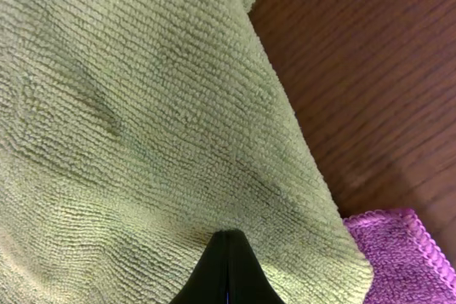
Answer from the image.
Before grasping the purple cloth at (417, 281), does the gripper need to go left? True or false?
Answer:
false
